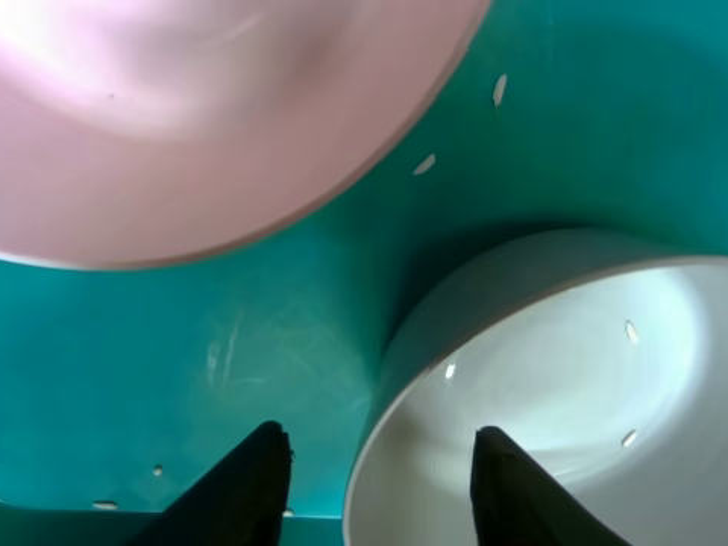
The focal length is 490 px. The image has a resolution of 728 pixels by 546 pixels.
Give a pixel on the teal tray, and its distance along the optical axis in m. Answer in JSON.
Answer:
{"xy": [275, 334], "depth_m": 0.139}

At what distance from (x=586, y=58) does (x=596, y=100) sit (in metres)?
0.01

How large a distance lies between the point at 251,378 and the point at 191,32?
91mm

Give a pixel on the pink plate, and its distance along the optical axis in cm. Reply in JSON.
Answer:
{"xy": [169, 123], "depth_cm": 10.5}

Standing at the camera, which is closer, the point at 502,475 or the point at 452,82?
the point at 502,475

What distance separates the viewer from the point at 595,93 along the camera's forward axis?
0.11 meters

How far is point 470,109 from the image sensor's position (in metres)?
0.12

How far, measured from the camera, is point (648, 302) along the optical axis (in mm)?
134

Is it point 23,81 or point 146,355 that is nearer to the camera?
point 23,81

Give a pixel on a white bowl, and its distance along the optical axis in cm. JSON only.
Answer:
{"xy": [624, 378], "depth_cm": 14.6}

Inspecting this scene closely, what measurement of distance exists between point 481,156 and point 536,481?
7.7 cm

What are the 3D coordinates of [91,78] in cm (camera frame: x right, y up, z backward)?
(-5.7, 4.1, -10.4)

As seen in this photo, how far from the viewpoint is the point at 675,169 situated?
12.2cm

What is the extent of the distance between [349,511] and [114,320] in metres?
0.08

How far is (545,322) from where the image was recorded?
0.449 ft

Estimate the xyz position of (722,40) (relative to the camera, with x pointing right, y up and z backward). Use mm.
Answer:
(83, 54, -110)

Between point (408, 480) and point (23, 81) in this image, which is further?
point (408, 480)

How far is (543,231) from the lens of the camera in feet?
0.42

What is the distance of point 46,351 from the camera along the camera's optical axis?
5.48 inches

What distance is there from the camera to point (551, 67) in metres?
0.11
